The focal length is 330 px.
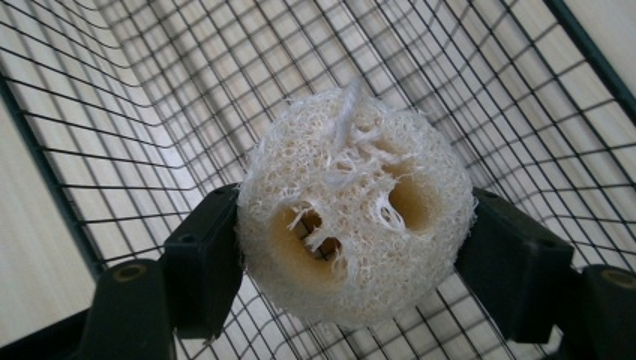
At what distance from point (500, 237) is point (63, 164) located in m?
0.218

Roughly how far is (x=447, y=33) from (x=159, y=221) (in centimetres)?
17.5

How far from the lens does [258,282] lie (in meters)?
0.079

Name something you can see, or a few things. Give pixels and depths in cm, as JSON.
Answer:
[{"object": "loofah", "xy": [353, 209], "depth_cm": 6.9}]

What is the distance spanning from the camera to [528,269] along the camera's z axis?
0.065 meters

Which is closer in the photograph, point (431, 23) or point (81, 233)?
point (81, 233)

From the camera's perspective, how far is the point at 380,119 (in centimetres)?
7.1

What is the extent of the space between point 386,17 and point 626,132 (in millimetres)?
124

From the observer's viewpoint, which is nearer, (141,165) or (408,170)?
(408,170)

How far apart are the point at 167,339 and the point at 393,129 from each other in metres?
0.057

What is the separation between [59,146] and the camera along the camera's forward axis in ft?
0.609

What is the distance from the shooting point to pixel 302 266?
0.242ft

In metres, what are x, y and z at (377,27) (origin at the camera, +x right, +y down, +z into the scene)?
(0.031, -0.078, 0.166)

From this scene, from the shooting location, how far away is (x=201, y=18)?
178mm

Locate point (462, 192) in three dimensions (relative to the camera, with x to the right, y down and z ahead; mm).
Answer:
(34, 3, 76)

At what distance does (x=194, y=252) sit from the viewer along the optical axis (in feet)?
0.211

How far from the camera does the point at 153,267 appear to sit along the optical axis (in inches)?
2.51

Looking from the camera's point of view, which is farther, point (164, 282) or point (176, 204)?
point (176, 204)
